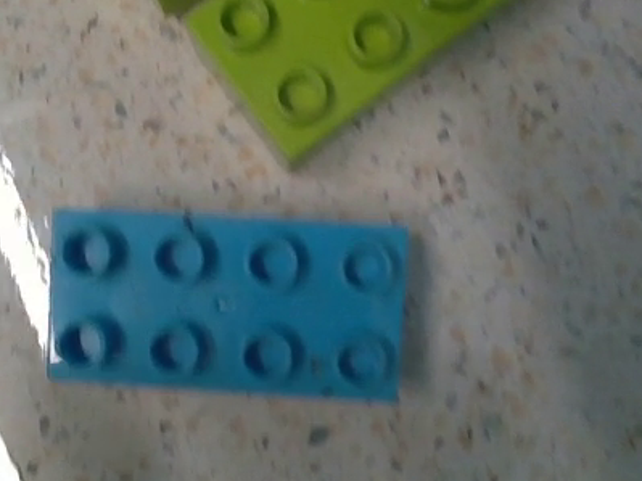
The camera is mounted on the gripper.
From the viewpoint, pixel [295, 459] is farther than pixel [57, 269] by approximately 2 centimetres.
Pixel [298, 74] lies at roughly 11 centimetres from the camera.
Of the two, pixel [337, 50] and pixel [531, 322], the one nearest the camera is pixel [337, 50].
In this image, the depth of pixel [465, 351] is roughly 13 centimetres.
The z-distance from the camera to pixel [295, 160] is 12 centimetres.
Pixel [295, 459] and pixel [337, 50] sit about 8 centimetres from each other.
The direct distance between pixel [531, 322] and pixel [298, 74] works out to 7 centimetres.
